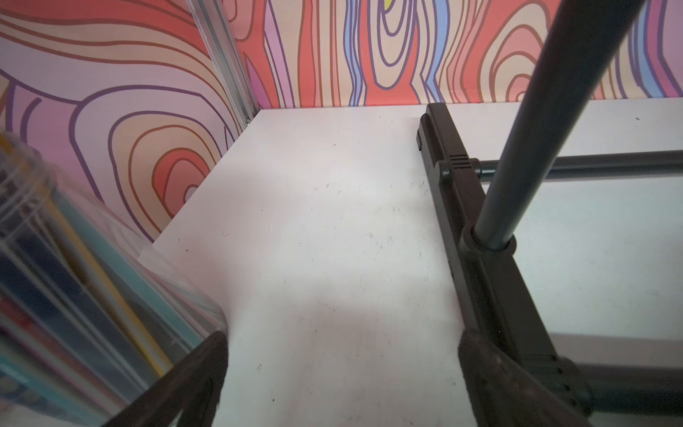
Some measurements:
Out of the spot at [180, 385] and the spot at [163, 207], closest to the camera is the spot at [180, 385].
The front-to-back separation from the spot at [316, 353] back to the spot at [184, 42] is 18 centimeters.
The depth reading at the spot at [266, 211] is 26 centimeters.
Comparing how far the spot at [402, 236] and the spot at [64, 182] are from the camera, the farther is the spot at [402, 236].
